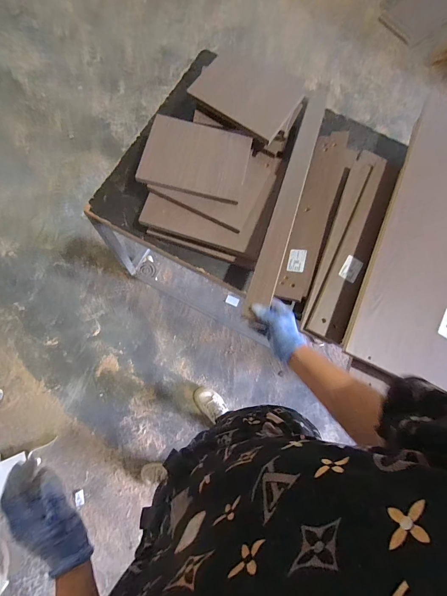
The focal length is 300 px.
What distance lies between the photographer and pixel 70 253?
1.328 m

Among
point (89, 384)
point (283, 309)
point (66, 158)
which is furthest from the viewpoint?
point (66, 158)

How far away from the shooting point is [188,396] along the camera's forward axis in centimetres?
121.7

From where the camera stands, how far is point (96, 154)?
146.9 cm

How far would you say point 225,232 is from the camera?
0.697m

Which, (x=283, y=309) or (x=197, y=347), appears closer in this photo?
(x=283, y=309)

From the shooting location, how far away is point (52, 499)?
35.5 cm

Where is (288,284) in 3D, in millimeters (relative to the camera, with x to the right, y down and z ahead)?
(150, -31, 697)

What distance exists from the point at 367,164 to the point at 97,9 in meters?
1.997

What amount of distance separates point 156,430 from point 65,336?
533 mm

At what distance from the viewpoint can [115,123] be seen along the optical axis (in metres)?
1.533

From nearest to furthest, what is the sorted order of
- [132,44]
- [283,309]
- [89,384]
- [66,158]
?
[283,309], [89,384], [66,158], [132,44]

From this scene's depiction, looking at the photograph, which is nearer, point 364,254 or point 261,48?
point 364,254

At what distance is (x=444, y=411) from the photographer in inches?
11.66

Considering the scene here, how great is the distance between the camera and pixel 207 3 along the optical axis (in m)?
1.715

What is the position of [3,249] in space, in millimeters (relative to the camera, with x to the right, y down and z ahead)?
(-968, -211, 1316)

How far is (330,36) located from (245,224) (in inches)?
72.13

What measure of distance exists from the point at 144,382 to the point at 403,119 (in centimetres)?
167.0

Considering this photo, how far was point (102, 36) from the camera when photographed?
1666 millimetres

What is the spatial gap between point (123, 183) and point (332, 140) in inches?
22.13

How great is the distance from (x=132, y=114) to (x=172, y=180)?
1166 mm

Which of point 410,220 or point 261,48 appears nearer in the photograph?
point 410,220

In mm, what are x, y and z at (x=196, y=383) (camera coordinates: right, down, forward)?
(-109, 351, 1231)
